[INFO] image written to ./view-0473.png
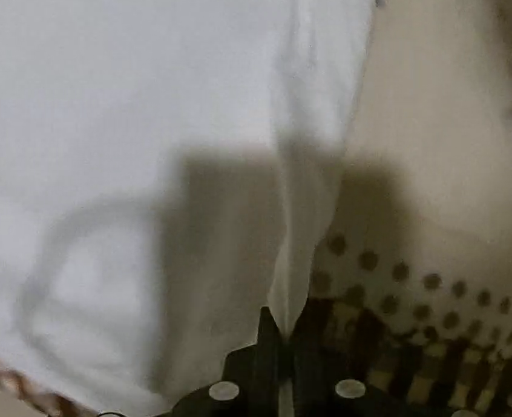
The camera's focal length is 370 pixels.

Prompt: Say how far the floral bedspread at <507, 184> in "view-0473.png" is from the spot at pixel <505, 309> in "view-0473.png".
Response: roughly 6.5 centimeters

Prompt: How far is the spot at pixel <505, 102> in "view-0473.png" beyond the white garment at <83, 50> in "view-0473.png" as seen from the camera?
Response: roughly 2.7 centimeters

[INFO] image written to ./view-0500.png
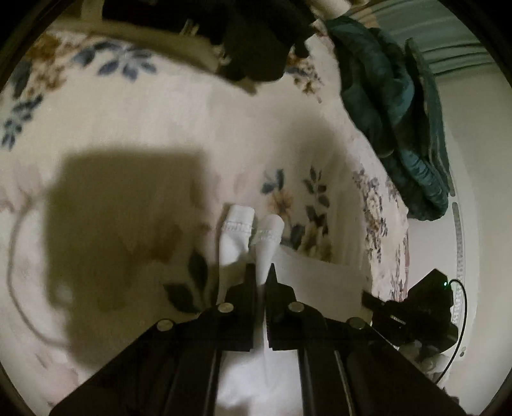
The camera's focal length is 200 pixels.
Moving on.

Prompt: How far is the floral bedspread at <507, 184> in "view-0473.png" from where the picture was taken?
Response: roughly 15.5 centimeters

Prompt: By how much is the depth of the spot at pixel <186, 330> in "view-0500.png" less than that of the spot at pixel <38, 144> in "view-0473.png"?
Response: 7.4 centimeters

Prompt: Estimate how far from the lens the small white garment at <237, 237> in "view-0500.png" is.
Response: roughly 13.3 centimeters

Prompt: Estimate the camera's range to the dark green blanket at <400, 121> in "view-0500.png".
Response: roughly 32.7 centimeters

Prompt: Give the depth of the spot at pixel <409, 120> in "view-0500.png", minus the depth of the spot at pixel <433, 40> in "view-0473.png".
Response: 16.0 centimeters

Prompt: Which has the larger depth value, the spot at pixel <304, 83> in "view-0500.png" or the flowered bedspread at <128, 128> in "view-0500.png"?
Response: the spot at pixel <304, 83> in "view-0500.png"

